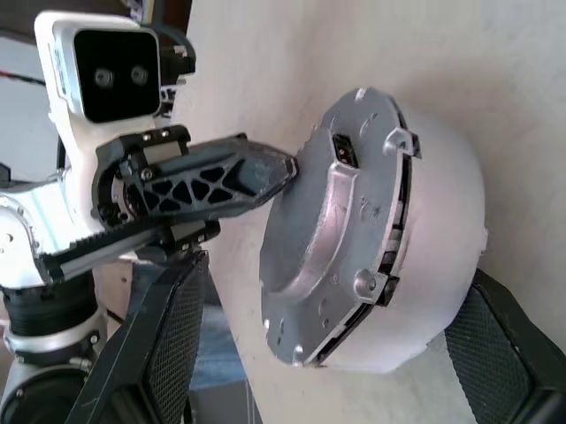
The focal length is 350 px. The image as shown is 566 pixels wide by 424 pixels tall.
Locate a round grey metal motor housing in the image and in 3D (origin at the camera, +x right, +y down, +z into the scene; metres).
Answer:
(416, 266), at (0.029, 0.012, 0.074)

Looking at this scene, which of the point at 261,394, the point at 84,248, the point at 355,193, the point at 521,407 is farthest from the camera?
the point at 261,394

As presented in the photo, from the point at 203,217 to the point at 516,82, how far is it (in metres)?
0.112

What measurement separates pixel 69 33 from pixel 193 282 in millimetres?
113

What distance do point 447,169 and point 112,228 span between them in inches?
5.06

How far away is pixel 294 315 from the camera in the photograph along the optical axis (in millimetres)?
98

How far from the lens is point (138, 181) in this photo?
0.459ft

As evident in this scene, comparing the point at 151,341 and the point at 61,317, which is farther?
the point at 61,317

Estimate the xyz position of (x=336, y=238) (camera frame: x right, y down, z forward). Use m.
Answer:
(0.015, 0.007, 0.088)

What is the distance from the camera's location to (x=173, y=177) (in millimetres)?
131

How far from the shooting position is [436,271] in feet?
0.248

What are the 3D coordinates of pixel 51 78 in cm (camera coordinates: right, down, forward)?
(-9.7, -5.7, 14.8)

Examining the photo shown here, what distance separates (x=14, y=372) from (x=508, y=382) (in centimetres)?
29.0

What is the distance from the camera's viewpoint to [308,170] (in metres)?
0.107

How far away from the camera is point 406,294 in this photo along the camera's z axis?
2.99 inches

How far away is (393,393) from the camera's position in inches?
4.94

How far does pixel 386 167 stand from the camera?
0.076 metres
